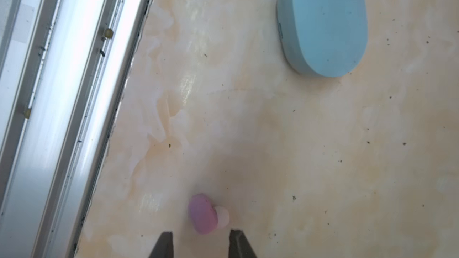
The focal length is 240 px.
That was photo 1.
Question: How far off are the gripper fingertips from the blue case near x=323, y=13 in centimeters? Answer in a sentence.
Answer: Right now, the blue case near x=323, y=13 is 11.7cm from the gripper tips.

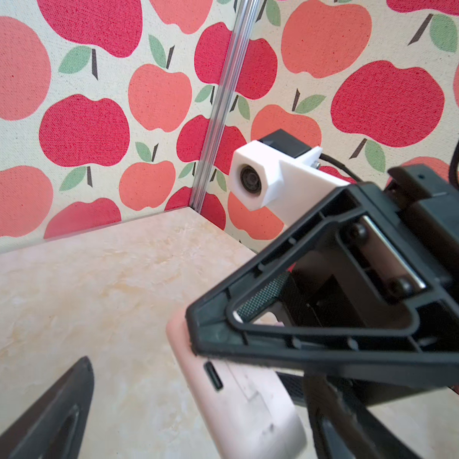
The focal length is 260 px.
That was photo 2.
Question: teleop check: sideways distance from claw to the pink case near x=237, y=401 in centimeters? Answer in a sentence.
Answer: Laterally, the pink case near x=237, y=401 lies away from the gripper tips by 1.4cm to the right.

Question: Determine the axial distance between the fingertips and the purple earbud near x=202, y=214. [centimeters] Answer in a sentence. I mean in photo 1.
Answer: Ignoring sideways offset, the purple earbud near x=202, y=214 is ahead of the fingertips along the gripper's pointing direction by 3.6cm.

